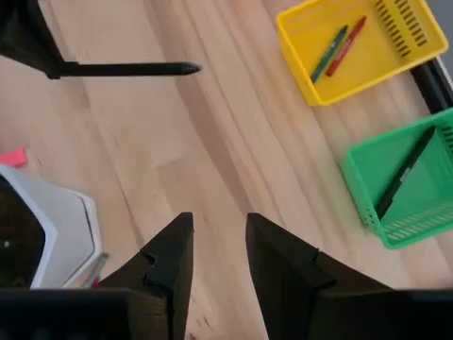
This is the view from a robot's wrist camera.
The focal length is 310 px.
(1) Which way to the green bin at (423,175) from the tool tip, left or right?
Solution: right
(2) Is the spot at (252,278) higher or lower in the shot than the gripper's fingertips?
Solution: lower
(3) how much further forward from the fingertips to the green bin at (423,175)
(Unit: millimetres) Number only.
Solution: 246
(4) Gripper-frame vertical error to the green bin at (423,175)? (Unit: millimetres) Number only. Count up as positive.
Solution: -77
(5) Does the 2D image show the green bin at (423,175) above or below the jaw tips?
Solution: above
